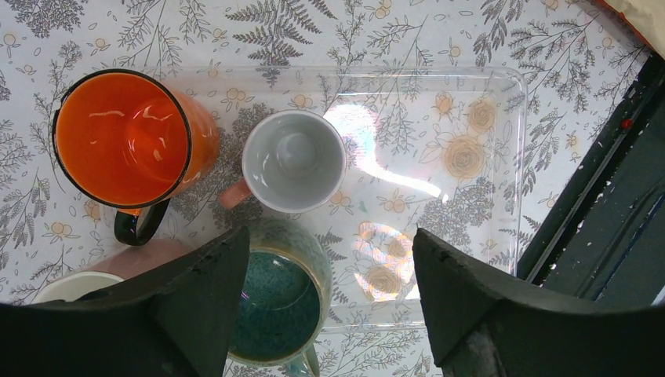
> Is the claim 'the orange mug located at x=135, y=133 is not on the left side of the photo' correct?
no
> Suppose you trimmed away the right half of the picture. Would most of the orange mug located at x=135, y=133 remain?
yes
